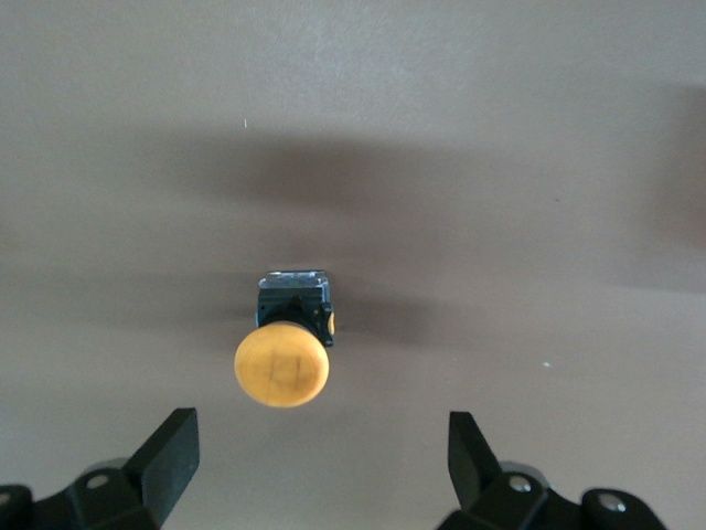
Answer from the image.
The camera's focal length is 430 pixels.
how should u move the fingers to reach the yellow cap located at (280, 363) (side, height, depth)
[cm] Roughly is fine. Spell it out.
Answer:
left by two centimetres; up by two centimetres; forward by one centimetre
